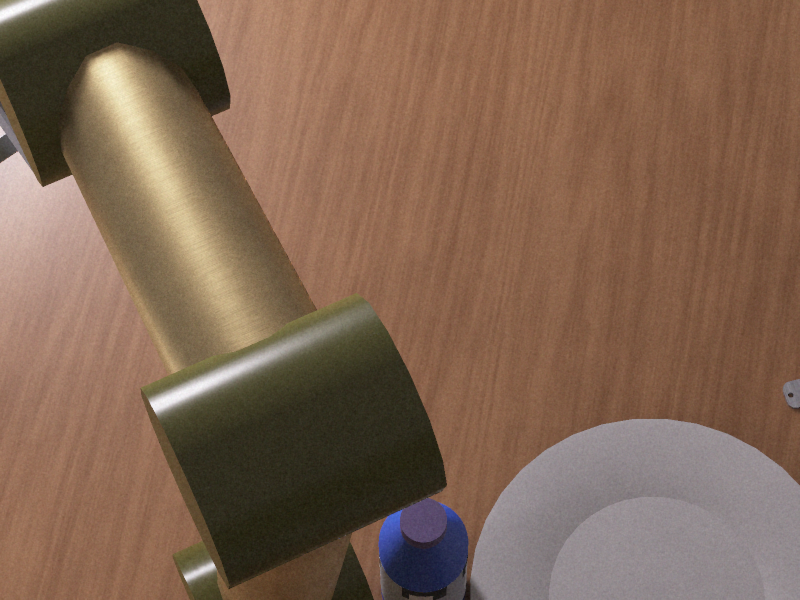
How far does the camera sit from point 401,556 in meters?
1.452

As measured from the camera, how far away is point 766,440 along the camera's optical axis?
1.610m

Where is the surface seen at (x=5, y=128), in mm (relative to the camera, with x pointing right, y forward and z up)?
(-218, 1244, 95)

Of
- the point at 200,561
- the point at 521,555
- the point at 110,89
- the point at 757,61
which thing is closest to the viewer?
the point at 110,89

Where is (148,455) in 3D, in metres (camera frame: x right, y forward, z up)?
(-0.180, 1.610, -0.111)

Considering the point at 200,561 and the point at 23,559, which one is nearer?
the point at 200,561

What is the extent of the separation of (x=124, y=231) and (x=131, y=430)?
65.7cm

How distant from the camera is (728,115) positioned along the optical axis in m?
1.719

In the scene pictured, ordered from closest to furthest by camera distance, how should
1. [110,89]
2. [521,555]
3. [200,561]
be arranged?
[110,89], [200,561], [521,555]

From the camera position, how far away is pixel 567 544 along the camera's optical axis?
1.576 meters

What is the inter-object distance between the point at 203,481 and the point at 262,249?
0.405ft

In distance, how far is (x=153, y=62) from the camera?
1.027 meters

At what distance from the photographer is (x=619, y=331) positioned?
5.401ft

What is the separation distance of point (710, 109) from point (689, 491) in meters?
0.312

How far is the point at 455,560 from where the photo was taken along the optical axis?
146.0 centimetres

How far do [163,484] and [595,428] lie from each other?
1.014ft

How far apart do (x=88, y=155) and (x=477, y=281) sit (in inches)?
27.09

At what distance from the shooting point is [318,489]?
887mm

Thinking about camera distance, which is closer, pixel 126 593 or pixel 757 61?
pixel 126 593

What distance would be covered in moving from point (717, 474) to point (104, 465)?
1.426ft

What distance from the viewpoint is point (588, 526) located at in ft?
5.187

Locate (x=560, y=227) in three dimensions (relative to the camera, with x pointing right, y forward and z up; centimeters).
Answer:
(12.0, 168.1, 5.4)
